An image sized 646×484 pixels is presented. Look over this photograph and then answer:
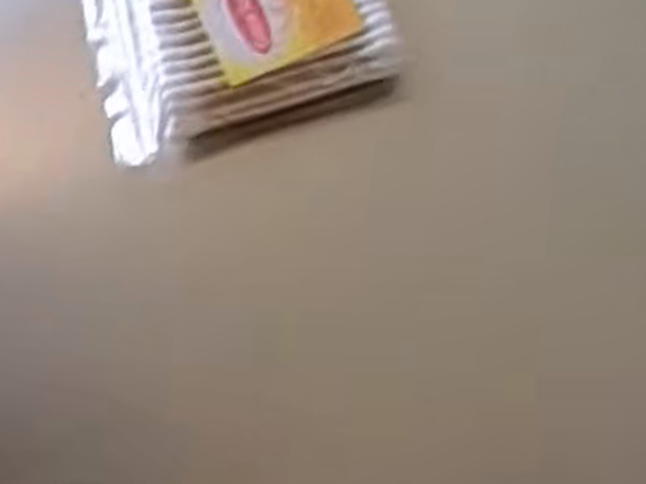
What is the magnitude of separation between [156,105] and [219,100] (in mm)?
19

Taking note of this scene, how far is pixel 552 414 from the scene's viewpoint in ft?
2.401

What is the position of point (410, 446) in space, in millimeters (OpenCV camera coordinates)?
(56, 132, 733)

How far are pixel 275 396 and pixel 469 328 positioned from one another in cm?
13.1

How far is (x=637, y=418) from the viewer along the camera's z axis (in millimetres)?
723

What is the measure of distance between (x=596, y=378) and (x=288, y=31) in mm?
452

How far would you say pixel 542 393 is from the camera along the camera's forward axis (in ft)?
2.401

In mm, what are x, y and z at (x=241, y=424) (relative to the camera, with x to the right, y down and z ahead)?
(-51, 114, 716)

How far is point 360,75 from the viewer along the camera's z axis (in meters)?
0.338

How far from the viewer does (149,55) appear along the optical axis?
346 mm

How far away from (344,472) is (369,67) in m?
0.438

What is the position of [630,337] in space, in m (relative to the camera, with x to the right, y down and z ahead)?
(0.193, 0.060, 0.716)

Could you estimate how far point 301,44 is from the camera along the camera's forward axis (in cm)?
33.9

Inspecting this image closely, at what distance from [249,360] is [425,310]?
0.116m

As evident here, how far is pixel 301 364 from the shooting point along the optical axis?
726 millimetres

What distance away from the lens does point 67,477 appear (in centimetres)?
68.2

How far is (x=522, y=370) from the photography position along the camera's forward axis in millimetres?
731
